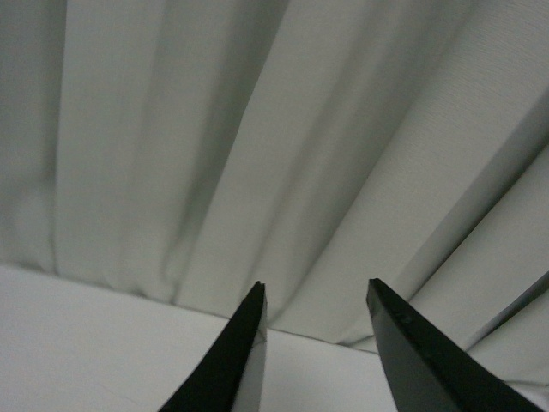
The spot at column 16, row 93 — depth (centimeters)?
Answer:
Around 27.4 centimeters
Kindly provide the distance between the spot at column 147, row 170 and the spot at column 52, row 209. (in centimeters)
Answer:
Around 12.8 centimeters
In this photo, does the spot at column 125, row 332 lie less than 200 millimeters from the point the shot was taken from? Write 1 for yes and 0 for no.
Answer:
0
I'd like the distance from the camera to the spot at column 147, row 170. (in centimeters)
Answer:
Around 29.8 centimeters
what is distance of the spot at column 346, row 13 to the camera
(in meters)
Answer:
Around 0.221 meters
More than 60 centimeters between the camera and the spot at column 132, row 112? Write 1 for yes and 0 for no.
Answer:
0
